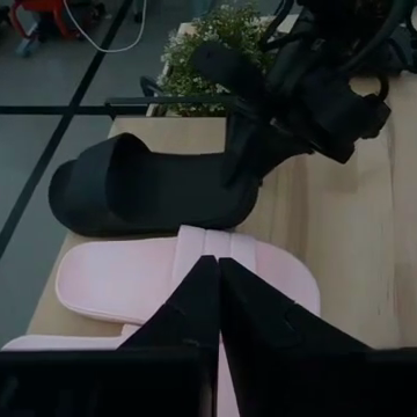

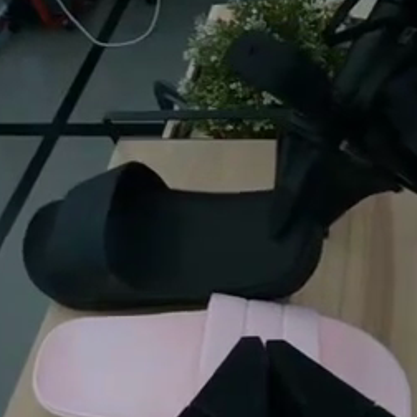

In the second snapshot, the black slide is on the left.
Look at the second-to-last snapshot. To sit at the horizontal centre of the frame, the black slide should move right.
